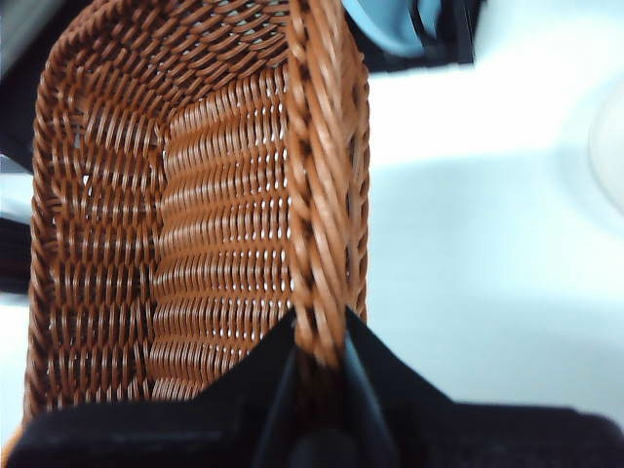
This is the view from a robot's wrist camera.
> Nearer to camera: the surface at (589, 97), or the surface at (262, 150)?
the surface at (262, 150)
> What distance separates the surface at (284, 237) from the camera? Report lengths in centimeters.
19.9 cm
> What distance separates the surface at (247, 92) from the camera? Report lengths in centimeters.
23.0 cm
> Please estimate how far the surface at (589, 97) lies from the surface at (247, 92). Report lengths in centimeters.
33.8 cm
> If I'm looking through this camera, how far away is the surface at (543, 215)? Report lengths in centimeters.
36.6 cm
> Say whether the surface at (458, 253) sits closer to the lens than the surface at (609, 304) does.
no
> Report the point-to-point distance between the surface at (284, 237) and the surface at (262, 150). Report lengths in centimeters.
4.8 cm
